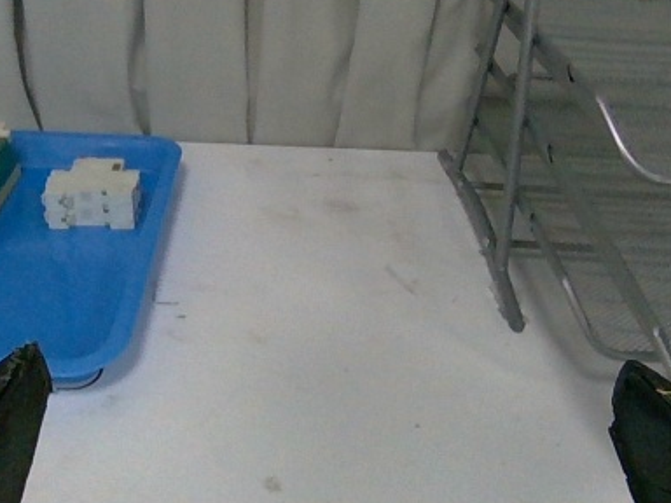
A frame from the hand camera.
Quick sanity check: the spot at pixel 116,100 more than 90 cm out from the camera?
no
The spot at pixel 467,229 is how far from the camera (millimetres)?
It's roughly 636 mm from the lens.
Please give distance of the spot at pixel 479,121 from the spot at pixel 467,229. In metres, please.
approx 0.098 m
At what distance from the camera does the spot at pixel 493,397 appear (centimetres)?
Maybe 46.9 cm.
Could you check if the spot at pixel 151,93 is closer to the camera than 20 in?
no
